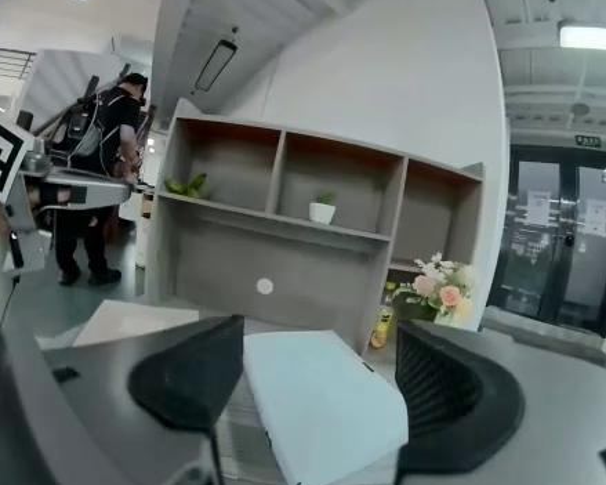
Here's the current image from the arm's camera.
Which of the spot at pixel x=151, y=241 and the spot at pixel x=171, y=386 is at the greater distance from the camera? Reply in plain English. Between the spot at pixel x=151, y=241 and the spot at pixel x=171, y=386, the greater distance from the camera belongs to the spot at pixel x=151, y=241.
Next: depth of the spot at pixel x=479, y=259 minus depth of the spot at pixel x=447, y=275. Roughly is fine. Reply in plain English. The camera's distance to the spot at pixel x=479, y=259 is greater than its distance to the spot at pixel x=447, y=275 by 4 in.
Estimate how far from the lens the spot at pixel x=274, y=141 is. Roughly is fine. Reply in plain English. The z-distance from the camera to the spot at pixel x=274, y=141 is 21 in.
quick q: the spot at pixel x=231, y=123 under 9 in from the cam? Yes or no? No
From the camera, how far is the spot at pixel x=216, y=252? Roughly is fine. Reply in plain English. The distance from the camera to the spot at pixel x=216, y=252 is 25 in.
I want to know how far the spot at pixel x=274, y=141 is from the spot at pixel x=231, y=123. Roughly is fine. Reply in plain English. A straight line from the spot at pixel x=274, y=141 to the spot at pixel x=231, y=123 would be 5 in long.
